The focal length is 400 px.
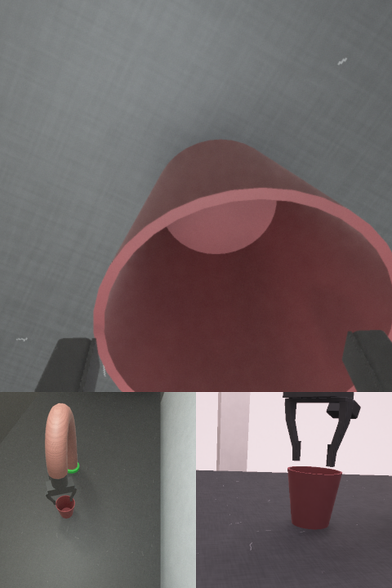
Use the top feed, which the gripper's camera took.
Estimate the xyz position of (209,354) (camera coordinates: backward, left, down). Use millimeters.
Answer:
(-153, -5, 60)

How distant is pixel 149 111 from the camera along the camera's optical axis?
176mm

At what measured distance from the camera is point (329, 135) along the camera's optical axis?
0.606 feet

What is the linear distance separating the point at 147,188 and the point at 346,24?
110 mm

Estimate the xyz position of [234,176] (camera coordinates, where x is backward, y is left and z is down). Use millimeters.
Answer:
(-110, -10, -5)

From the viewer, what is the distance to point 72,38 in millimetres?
163

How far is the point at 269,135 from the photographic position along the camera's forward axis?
183 mm

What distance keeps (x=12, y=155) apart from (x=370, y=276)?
15.4cm

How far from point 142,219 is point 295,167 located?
101mm

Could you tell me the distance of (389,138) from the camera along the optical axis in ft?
0.613

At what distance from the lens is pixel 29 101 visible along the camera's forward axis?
0.172m

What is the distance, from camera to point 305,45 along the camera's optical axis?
0.553ft

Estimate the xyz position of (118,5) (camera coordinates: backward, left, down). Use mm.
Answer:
(-158, 31, -76)

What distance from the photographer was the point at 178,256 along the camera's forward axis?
189 mm

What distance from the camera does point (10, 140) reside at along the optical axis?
178mm
